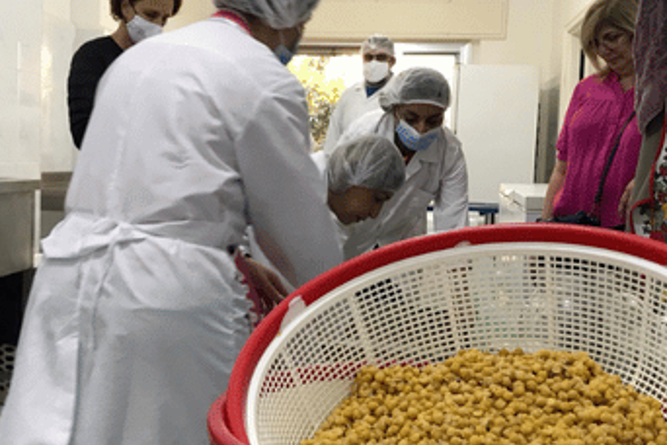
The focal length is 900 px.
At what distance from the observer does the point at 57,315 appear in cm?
131

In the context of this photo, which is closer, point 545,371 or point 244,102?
point 545,371

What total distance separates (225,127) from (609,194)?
1494 mm

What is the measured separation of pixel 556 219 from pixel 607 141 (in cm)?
29

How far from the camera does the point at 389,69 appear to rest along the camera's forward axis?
3822 millimetres

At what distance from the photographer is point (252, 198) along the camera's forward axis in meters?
1.34

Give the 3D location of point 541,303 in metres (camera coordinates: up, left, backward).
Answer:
(-0.08, -0.20, -0.90)

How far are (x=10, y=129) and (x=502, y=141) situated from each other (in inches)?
140

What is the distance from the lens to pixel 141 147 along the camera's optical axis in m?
1.30

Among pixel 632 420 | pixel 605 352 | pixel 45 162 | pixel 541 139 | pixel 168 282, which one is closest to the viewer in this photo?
pixel 632 420

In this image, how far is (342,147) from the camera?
2.25 metres

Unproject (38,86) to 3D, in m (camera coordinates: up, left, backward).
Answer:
(0.55, 1.20, -3.60)

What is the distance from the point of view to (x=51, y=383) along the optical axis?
51.3 inches

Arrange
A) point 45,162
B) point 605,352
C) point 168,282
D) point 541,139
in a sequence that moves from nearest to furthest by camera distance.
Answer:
point 605,352 → point 168,282 → point 45,162 → point 541,139

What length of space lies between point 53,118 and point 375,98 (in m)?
1.79

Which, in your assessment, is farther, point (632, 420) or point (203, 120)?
point (203, 120)

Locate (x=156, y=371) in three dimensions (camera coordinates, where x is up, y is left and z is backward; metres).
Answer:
(-0.22, 0.26, -1.29)

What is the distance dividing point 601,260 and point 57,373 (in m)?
0.83

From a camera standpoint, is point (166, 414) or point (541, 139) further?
point (541, 139)

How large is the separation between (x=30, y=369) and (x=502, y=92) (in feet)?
16.5

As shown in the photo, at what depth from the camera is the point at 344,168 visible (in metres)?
2.20

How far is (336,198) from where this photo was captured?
2.24m

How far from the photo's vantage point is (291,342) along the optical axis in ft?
2.67
